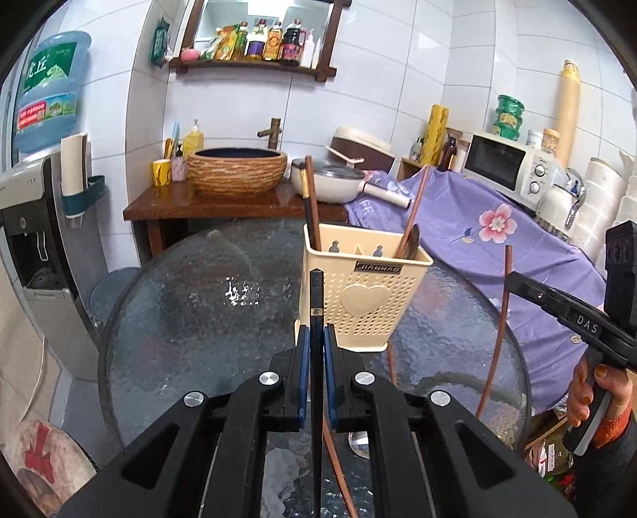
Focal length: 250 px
foreground pick, the spot at (386,383) vs the slim black chopstick @ (317,295): the spot at (386,383)
viewer distance to the cream perforated plastic utensil holder @ (358,295): 0.266 metres
far object the spot at (424,194) vs the spot at (344,309): the spot at (424,194)
larger camera distance the spot at (233,183) or the spot at (149,284): the spot at (233,183)
real distance the slim black chopstick @ (317,295) to the cream perforated plastic utensil holder @ (358,295): 0.160 metres
